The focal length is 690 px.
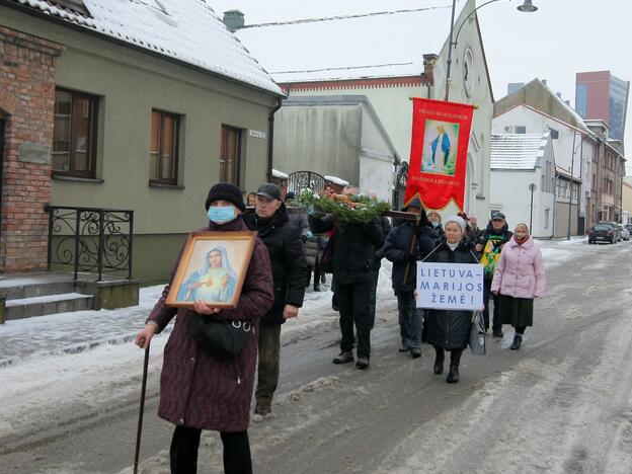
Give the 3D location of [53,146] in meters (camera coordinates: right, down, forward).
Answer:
(-4.22, -1.46, 11.23)

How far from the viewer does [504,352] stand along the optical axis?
8.67 meters

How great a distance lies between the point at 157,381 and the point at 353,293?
2.28 meters

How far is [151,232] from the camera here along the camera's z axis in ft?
43.7

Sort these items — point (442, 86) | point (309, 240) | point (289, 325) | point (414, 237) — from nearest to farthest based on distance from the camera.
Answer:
point (414, 237), point (289, 325), point (309, 240), point (442, 86)

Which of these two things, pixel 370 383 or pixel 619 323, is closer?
pixel 370 383

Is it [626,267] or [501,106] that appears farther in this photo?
[501,106]

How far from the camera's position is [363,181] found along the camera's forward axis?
22.5 meters

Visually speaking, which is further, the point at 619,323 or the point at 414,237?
the point at 619,323

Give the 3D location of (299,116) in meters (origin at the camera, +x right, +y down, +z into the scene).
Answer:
(-0.57, -4.12, 23.70)

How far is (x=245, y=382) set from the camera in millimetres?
3583

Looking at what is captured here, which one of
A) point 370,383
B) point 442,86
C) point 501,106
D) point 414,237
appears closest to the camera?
point 370,383

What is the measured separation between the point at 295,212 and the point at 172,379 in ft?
23.6

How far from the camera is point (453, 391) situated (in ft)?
22.0

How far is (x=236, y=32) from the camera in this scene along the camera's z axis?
3713 centimetres

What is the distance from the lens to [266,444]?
199 inches

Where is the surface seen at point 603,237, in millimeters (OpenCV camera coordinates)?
(20095, 34, 47627)

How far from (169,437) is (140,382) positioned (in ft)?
5.23

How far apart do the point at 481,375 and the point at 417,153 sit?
3323mm

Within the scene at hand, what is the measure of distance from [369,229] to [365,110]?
50.1ft

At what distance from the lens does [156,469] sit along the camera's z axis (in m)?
4.51

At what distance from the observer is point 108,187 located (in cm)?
1213

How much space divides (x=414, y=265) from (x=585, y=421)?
9.75ft
